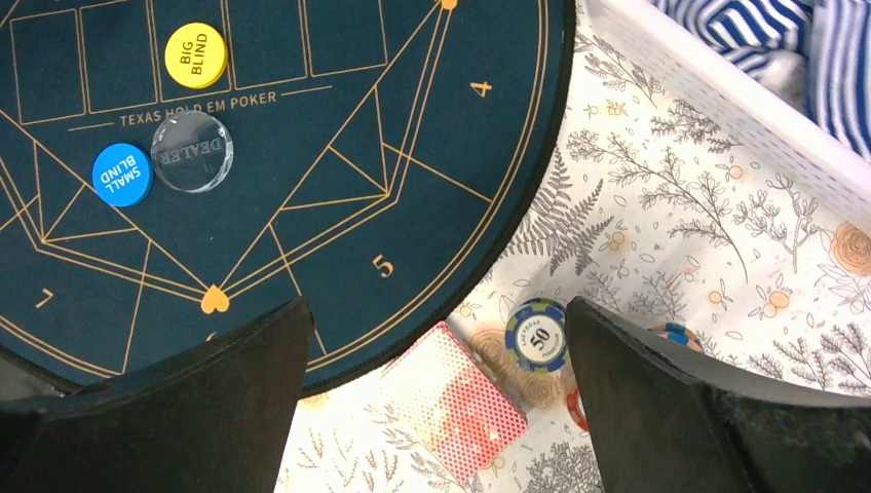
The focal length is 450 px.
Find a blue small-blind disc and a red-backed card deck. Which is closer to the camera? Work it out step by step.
Blue small-blind disc: at (122, 175), depth: about 34.9 cm
Red-backed card deck: at (455, 410), depth: about 30.6 cm
Comparison: 30.6 < 34.9
Closer to the camera: red-backed card deck
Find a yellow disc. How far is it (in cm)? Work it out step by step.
Pixel: (194, 55)
Endpoints: (181, 84), (210, 27)
Size in the image = sqrt((210 - 181)^2 + (84 - 27)^2) = 64 px
Physical size: about 5.1 cm
Depth = focal length * physical size / size in the image = 450 * 5.1 / 64 = 35.9 cm
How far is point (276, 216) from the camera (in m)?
0.341
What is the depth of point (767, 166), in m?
0.309
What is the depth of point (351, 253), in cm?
33.4
